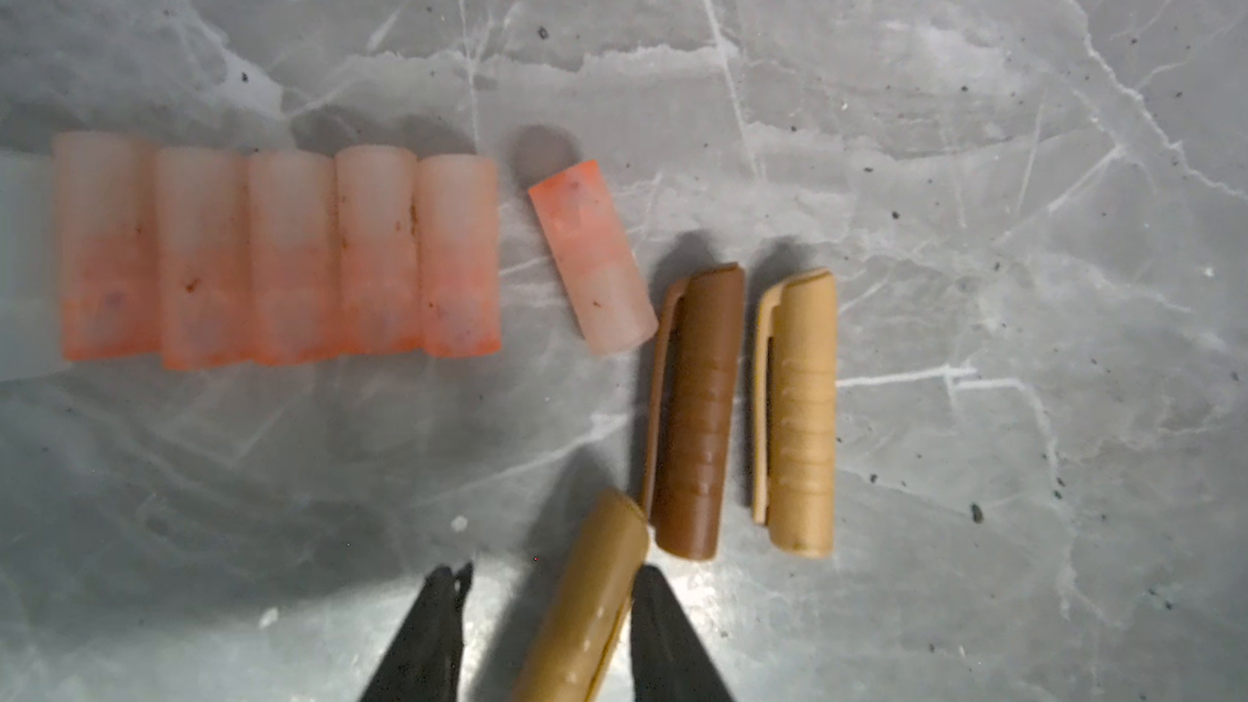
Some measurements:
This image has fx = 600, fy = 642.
Given the location of the gold pen cap near <574, 636>, the move that brings the brown cap near <697, 409> there in camera terms is 1.0 inches left, 1.7 inches down and 0.2 inches back.
Which way the pale gold cap near <802, 415> moves to reach the gold pen cap near <574, 636>, left or right in the image: left.
In image terms, the vertical direction the gold pen cap near <574, 636> must move to reach the pale gold cap near <802, 415> is up.
